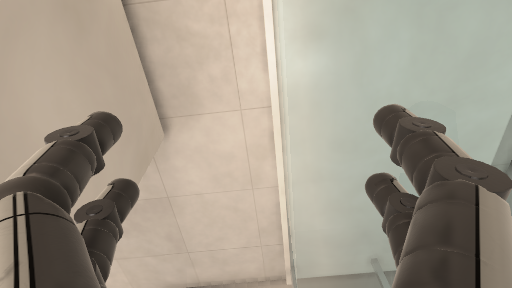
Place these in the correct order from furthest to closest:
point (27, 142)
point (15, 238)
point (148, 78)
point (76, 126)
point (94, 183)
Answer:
point (148, 78)
point (94, 183)
point (27, 142)
point (76, 126)
point (15, 238)

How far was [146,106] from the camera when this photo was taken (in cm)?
105.2

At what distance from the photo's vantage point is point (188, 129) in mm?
1235

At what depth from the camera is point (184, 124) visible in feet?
4.007

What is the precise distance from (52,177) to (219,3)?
1.038 meters

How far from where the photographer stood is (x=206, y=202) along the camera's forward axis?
4.794 feet

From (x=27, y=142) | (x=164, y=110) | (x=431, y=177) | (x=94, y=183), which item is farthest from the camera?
(x=164, y=110)

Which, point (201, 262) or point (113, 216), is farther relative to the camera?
point (201, 262)

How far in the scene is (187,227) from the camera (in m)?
1.555

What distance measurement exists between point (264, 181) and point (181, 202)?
46.2 centimetres

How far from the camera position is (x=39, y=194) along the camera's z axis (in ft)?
0.232

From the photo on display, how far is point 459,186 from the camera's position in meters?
0.066

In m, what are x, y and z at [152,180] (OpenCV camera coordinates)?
(-0.523, 0.185, 1.378)

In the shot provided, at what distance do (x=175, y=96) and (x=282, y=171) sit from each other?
567 millimetres

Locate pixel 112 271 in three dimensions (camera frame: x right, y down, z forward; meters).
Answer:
(-0.919, 0.816, 1.745)

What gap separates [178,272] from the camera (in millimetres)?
1764

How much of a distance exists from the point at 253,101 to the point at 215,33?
309 millimetres

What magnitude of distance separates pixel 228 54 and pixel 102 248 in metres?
1.044

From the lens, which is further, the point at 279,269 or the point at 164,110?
the point at 279,269

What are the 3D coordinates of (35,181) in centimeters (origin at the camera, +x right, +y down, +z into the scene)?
(-5.9, 1.0, 7.3)

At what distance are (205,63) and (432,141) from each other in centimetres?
107.8

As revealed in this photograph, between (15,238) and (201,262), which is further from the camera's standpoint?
(201,262)

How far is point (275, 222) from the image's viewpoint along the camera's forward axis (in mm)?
1549
